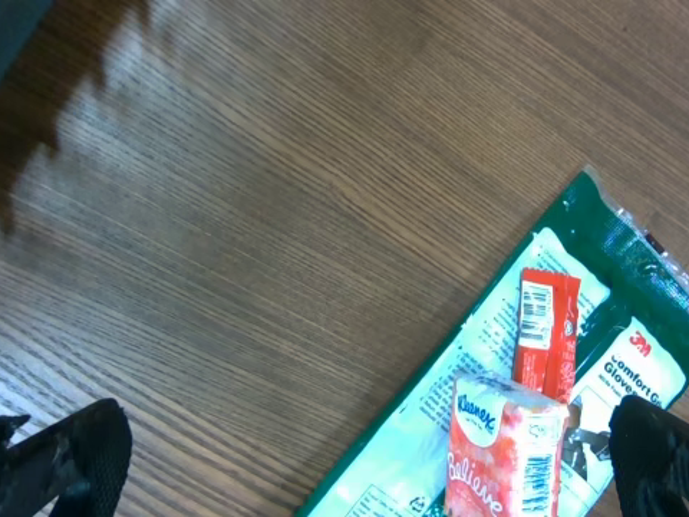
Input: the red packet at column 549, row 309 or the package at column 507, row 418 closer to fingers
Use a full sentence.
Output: Out of the red packet at column 549, row 309 and the package at column 507, row 418, the TCP is closer to the package.
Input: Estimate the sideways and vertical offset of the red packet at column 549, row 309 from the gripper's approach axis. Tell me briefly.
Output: Shift 8.7 cm to the right and 5.1 cm down.
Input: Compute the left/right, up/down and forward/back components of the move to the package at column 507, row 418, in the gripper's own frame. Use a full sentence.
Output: It's 5.5 cm to the right, 6.9 cm down and 7.1 cm forward.
